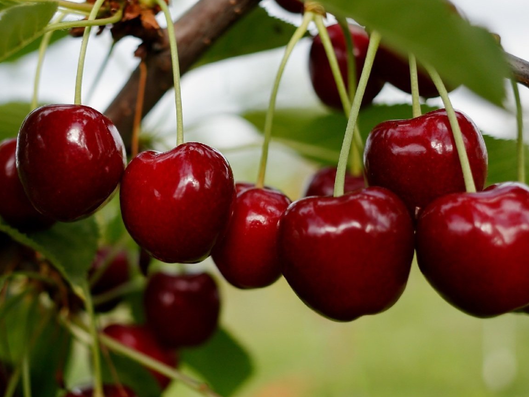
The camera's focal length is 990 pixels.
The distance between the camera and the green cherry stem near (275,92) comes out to 22 centimeters.
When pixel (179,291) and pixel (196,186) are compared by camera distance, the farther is pixel (179,291).
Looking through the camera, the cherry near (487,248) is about 18 centimeters away.
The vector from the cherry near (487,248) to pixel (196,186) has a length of 5 centimeters.
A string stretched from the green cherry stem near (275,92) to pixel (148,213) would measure 5 centimeters.
